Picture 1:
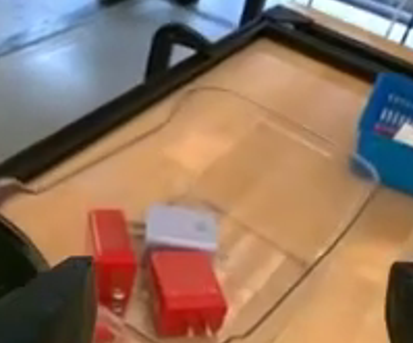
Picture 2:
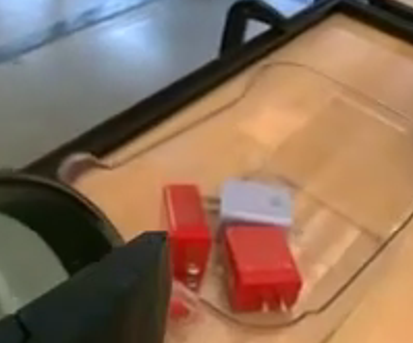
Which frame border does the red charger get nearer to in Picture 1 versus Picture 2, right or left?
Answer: left
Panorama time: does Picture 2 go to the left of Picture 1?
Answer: yes
